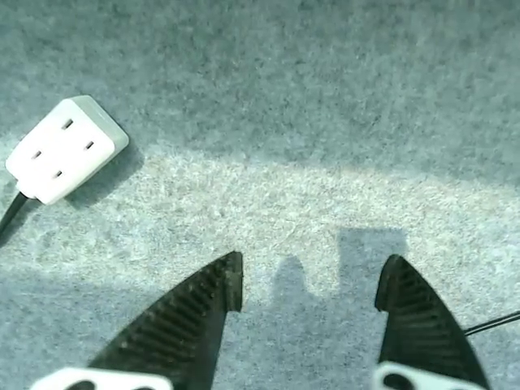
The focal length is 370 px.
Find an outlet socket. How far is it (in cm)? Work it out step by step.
Location: (64, 150)
Edges: (19, 190), (106, 112)
Span in the image = sqrt((106 - 19)**2 + (190 - 112)**2) = 117 px
Actual span ~ 5.7 cm
Distance = focal length * actual span / span in the image = 370 * 5.7 / 117 = 18.0 cm
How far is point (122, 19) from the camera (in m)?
0.166
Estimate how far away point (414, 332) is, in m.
0.088
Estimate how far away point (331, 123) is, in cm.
18.3
